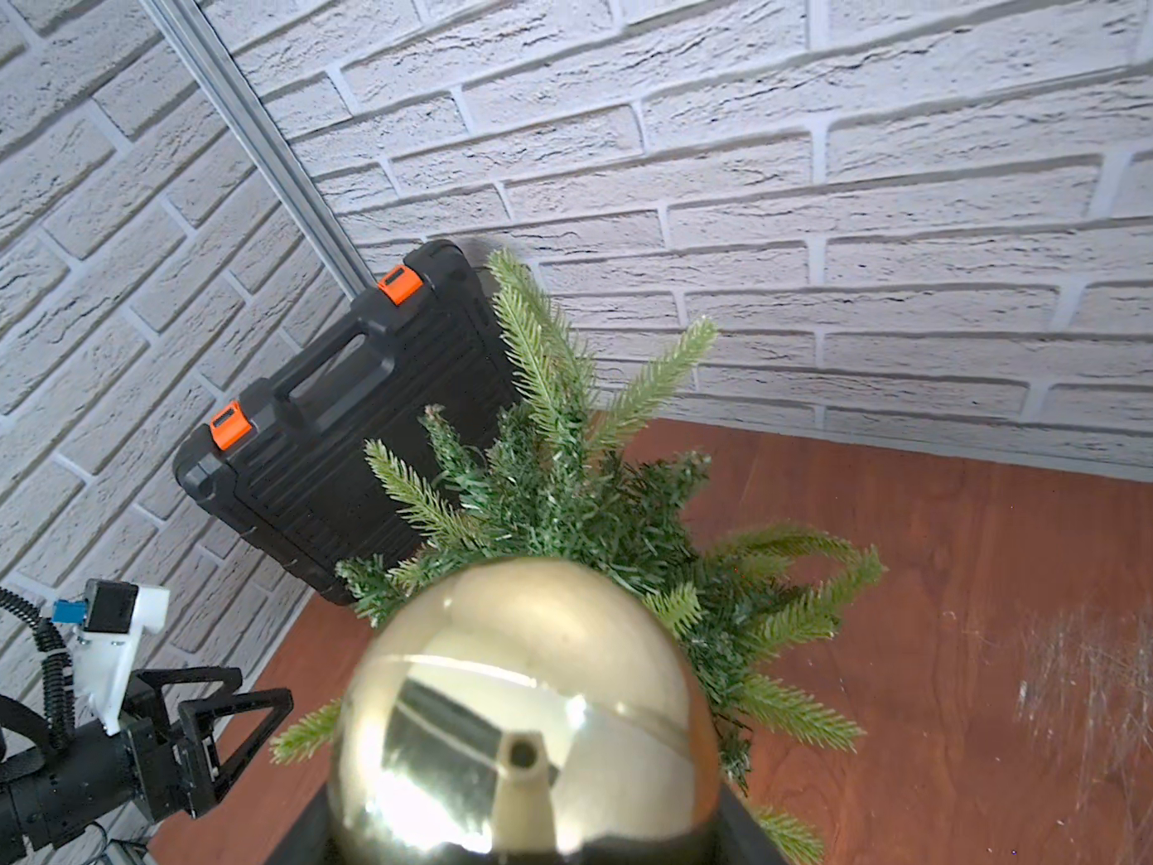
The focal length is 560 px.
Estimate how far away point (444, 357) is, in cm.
63.4
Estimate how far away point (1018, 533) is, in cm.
47.0
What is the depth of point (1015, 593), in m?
0.448
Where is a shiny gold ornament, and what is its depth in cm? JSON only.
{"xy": [522, 785], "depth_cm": 6.9}
